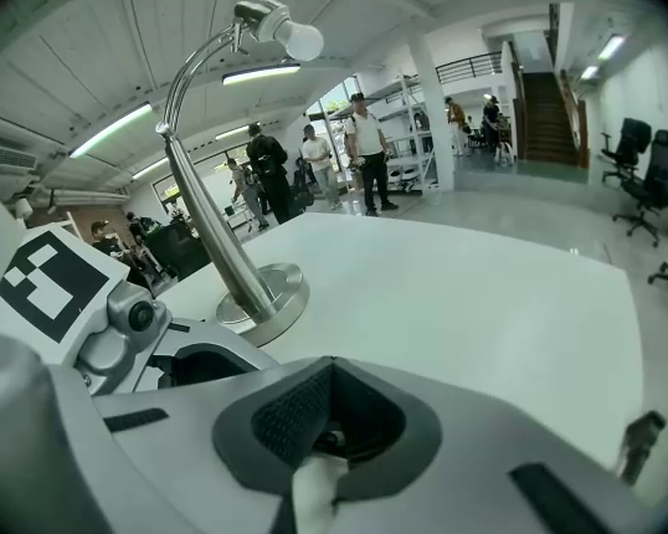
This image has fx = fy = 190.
Quick one: depth of the spot at x=340, y=301 in inches?
8.8 inches.
distance from camera to the desk lamp at x=221, y=234 in inches?
7.4 inches.
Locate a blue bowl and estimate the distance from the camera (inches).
No blue bowl in view, so I can't say.
How far from the camera would you say the spot at x=287, y=214 is in inches?
105.3 inches.
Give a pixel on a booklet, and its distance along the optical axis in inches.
I don't see a booklet.
